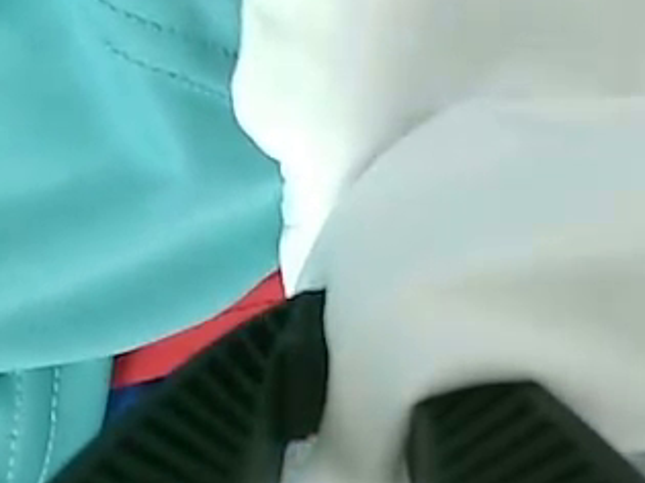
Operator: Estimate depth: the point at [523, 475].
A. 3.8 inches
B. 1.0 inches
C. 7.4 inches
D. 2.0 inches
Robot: A. 3.8 inches
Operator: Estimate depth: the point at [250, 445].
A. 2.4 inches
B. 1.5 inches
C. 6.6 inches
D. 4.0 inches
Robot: D. 4.0 inches
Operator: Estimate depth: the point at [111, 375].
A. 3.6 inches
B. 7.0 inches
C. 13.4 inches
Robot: B. 7.0 inches
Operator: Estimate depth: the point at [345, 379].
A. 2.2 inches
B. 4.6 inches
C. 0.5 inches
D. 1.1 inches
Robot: B. 4.6 inches
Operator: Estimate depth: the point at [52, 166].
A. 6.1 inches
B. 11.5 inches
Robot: A. 6.1 inches
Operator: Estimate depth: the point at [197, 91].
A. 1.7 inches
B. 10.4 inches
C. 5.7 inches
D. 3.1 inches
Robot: C. 5.7 inches
